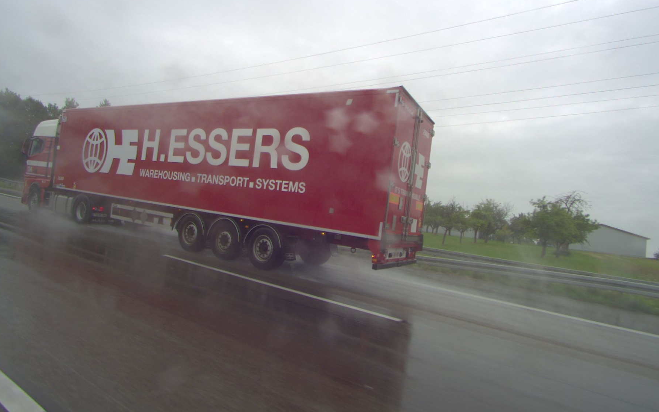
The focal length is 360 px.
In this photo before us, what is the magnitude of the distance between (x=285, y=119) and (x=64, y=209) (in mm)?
9716

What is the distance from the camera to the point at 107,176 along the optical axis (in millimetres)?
11998

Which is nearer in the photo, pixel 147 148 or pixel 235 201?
pixel 235 201

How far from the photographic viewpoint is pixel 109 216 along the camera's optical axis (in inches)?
475

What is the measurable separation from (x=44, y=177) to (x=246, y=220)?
36.1 feet

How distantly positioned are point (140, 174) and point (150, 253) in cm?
234

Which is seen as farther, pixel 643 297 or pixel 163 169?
pixel 643 297

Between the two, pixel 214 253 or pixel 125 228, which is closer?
pixel 214 253

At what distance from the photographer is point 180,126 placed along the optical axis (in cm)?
1029

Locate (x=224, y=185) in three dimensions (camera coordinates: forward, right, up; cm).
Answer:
(928, -268, 49)

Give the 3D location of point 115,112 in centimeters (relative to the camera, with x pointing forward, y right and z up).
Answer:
(1204, -703, 296)

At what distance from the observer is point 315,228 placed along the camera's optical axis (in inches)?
304

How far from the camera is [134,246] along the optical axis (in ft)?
30.3

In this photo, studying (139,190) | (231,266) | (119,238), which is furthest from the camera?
(139,190)

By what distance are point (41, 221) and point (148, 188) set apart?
365cm

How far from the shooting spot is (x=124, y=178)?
11.6 metres

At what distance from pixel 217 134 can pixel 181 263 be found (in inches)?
139

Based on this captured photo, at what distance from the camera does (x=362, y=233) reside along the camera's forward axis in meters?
7.20

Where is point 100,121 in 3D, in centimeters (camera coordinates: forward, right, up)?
(1245, -778, 276)

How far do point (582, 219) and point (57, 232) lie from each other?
4111 centimetres

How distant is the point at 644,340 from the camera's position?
5.82 m

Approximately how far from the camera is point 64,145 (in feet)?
45.6

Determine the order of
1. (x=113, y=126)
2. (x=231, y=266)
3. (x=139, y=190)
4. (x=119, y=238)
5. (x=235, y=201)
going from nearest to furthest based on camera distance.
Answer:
(x=231, y=266) → (x=235, y=201) → (x=119, y=238) → (x=139, y=190) → (x=113, y=126)
